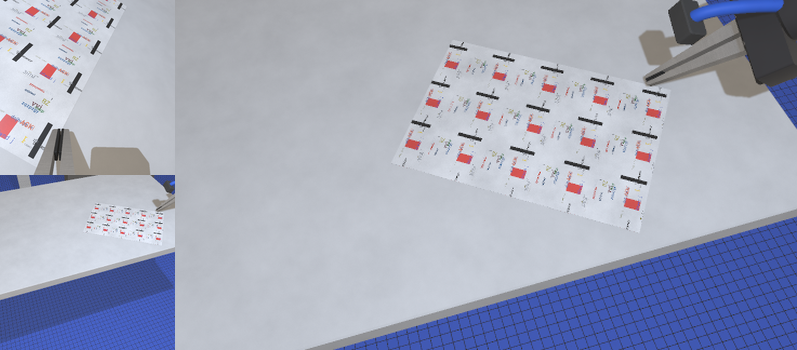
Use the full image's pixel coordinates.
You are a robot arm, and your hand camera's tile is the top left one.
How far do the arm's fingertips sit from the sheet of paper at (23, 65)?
0.08 m

